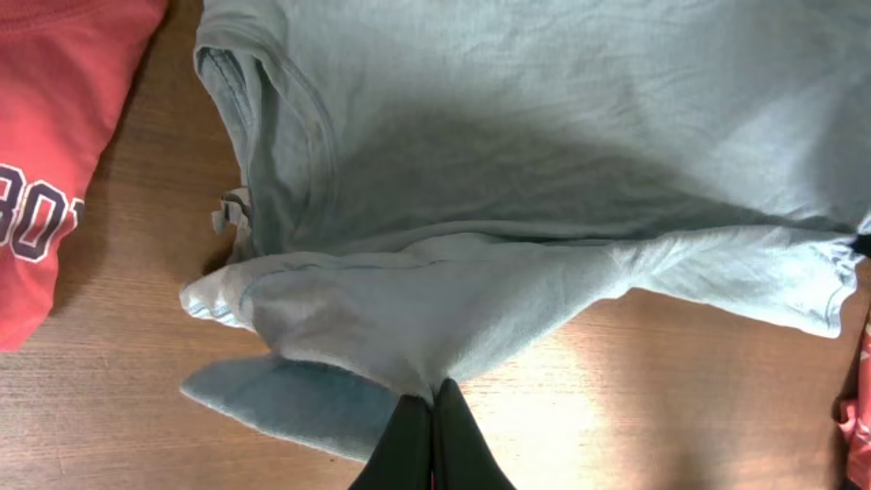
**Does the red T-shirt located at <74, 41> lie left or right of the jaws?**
left

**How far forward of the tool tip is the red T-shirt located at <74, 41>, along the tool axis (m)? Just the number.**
0.176

